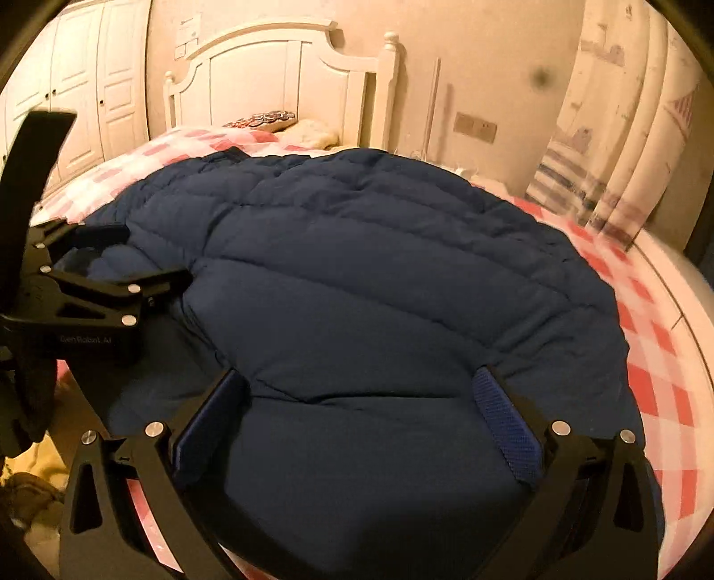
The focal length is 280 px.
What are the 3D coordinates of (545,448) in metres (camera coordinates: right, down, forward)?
(0.055, 0.045, 0.058)

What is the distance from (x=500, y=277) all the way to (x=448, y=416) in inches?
3.04

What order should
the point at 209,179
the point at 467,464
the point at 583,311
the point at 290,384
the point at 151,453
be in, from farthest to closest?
the point at 209,179, the point at 583,311, the point at 290,384, the point at 467,464, the point at 151,453

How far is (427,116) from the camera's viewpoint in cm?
93.9

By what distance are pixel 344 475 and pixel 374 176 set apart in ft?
0.653

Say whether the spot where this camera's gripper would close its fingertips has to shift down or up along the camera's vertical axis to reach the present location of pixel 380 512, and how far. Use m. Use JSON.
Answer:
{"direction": "down", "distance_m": 0.035}

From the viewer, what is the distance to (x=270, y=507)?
68 mm

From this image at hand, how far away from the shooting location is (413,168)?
8.88 inches

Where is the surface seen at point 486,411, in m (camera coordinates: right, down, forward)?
(0.052, 0.047, 0.095)

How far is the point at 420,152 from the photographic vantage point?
103.6cm

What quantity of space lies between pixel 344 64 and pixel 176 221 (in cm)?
114.5

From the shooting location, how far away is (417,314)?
0.396 feet

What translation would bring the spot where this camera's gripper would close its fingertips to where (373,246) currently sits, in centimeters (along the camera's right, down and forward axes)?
(0.7, -6.1, 0.6)

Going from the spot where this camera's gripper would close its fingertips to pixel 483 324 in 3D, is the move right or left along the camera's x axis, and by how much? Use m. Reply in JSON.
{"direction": "right", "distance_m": 0.058}

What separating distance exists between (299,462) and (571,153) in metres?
0.962

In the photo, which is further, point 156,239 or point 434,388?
point 156,239

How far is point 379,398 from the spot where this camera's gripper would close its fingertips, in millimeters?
27

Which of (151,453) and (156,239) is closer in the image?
(151,453)

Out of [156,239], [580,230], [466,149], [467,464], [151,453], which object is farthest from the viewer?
[466,149]

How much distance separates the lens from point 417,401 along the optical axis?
104 millimetres

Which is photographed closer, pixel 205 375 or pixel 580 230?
pixel 205 375

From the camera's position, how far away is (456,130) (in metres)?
0.936

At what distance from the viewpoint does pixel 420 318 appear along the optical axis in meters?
0.120

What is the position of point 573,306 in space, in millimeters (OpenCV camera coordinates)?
(132, 7, 131)

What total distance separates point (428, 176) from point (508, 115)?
1.009 m

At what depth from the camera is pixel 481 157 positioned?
970mm

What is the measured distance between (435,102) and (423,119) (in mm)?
96
